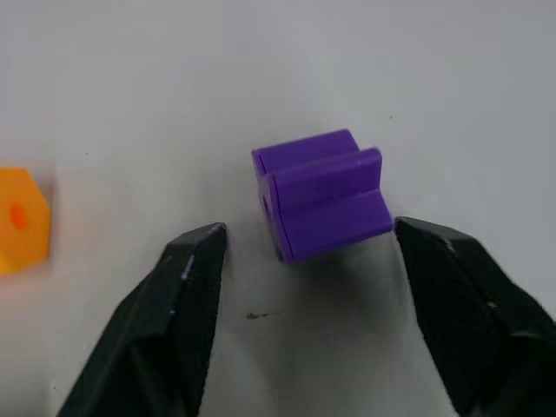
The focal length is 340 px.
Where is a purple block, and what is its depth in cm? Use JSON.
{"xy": [323, 204], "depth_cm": 9.1}
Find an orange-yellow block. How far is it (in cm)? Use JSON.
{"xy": [23, 208], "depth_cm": 9.6}
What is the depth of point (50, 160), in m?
0.12
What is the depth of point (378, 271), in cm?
10.4
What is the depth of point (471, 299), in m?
0.06
